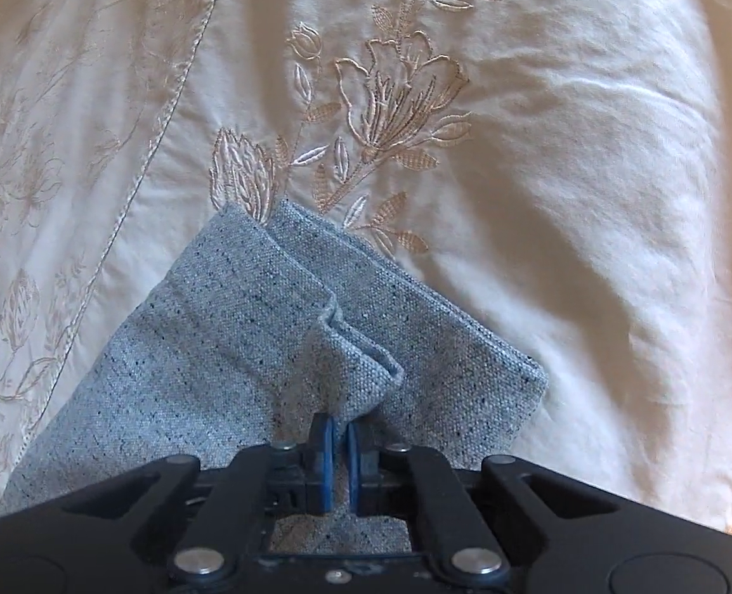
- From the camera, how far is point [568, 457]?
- 6.1 in.
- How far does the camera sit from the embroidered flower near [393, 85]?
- 7.4 in.
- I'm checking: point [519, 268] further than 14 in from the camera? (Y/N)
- N.
